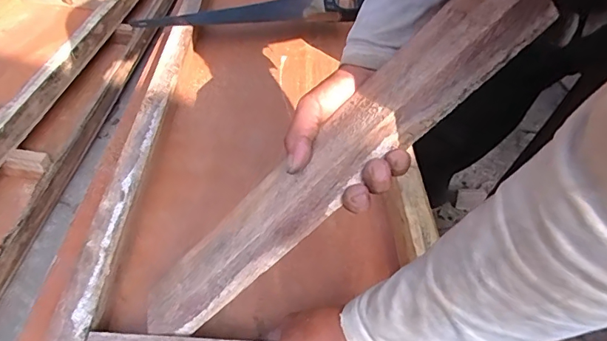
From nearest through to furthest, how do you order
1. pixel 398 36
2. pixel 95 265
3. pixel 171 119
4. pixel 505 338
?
1. pixel 505 338
2. pixel 398 36
3. pixel 95 265
4. pixel 171 119

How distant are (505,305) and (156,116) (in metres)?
0.51

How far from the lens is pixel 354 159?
0.36m

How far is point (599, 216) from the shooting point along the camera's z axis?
23.4 cm

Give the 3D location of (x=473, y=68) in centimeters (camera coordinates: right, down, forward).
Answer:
(12.2, -7.5, 33.8)

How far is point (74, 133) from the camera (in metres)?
1.06

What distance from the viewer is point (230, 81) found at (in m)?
0.82

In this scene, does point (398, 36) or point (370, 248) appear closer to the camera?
point (398, 36)

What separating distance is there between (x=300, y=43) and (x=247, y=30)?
11.5 centimetres

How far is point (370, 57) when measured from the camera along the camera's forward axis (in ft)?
1.32

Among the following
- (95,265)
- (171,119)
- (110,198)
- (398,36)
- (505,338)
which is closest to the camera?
(505,338)

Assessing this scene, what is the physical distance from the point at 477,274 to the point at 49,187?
912mm

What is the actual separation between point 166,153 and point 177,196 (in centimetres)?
8.7

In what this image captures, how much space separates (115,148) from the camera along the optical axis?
67.0 centimetres

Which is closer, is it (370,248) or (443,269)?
(443,269)

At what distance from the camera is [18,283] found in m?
0.82

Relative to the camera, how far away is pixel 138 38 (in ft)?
4.34

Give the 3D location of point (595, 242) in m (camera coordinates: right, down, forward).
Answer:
(0.140, 0.034, 0.236)

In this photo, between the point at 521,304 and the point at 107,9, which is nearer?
the point at 521,304

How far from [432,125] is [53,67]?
1051mm

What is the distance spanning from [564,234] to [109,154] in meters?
0.60

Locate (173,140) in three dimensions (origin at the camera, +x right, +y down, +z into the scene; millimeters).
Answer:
(-201, -46, 675)

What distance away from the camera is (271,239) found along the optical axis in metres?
0.39
